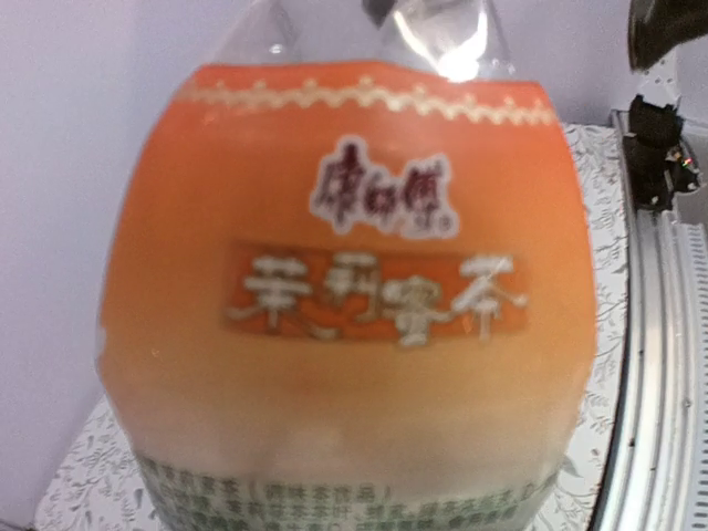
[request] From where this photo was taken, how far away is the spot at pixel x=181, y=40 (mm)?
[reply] 590 mm.
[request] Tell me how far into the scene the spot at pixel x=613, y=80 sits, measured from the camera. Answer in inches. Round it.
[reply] 23 in.
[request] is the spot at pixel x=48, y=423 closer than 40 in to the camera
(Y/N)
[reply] Y.
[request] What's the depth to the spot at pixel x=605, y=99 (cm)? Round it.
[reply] 61 cm.
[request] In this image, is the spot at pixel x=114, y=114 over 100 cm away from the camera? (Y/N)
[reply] N.
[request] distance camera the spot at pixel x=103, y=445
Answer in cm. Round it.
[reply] 46 cm.
